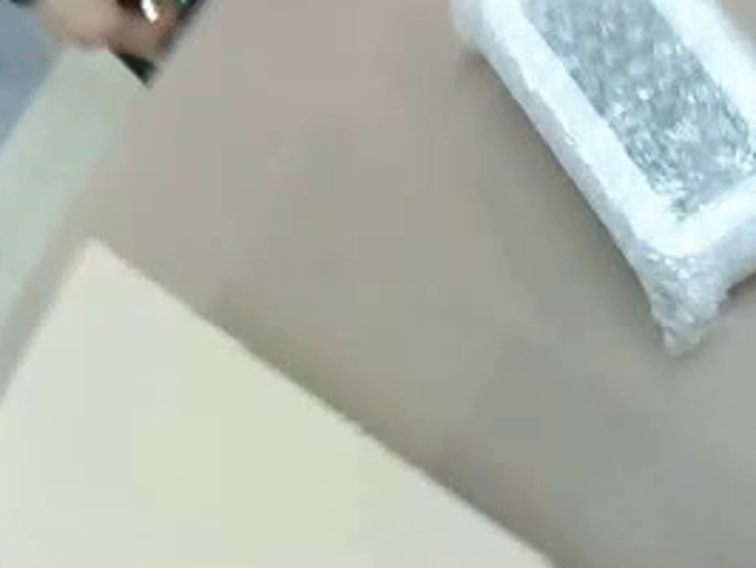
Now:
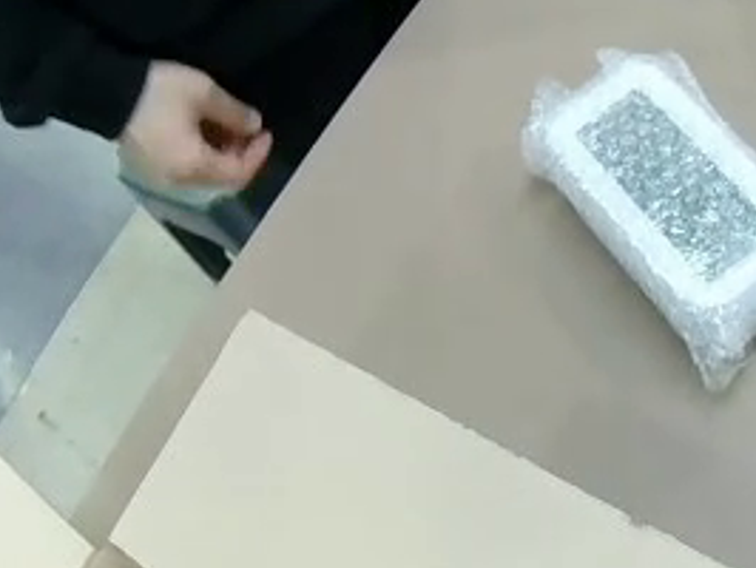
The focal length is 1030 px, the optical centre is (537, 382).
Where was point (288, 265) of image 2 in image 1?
[176, 146]
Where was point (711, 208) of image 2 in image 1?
[690, 121]
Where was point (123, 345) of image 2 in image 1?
[72, 162]
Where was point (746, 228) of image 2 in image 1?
[732, 152]
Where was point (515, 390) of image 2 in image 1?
[434, 322]
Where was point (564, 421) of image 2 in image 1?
[491, 367]
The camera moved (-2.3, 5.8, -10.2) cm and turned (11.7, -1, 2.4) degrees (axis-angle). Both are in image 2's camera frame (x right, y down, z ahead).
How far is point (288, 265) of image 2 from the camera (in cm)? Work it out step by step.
In image 1: (176, 146)
Lens distortion: too large to triangulate
Estimated depth: about 57.7 cm
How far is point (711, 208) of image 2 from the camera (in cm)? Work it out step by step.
In image 1: (690, 121)
Lens distortion: too large to triangulate
Estimated depth: about 46.0 cm
